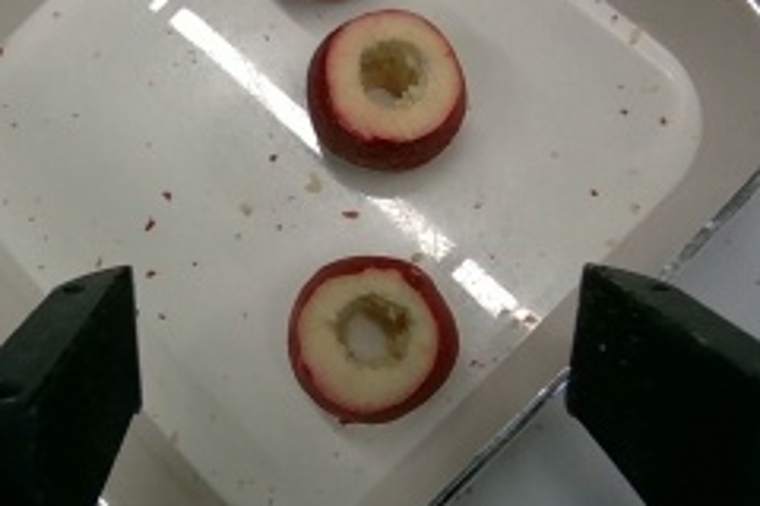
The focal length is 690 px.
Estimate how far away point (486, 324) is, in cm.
13.7
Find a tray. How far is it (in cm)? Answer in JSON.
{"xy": [83, 137], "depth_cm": 15.8}
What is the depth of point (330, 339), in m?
0.122
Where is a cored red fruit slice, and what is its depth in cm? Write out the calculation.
Location: (372, 317)
Edge pixels: (289, 339), (457, 339)
Span in the image = 457 - 289 = 168 px
True span ≈ 3.0 cm
Depth = focal length · true span / span in the image = 690 · 3.0 / 168 = 12.3 cm
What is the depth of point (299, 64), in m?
0.152
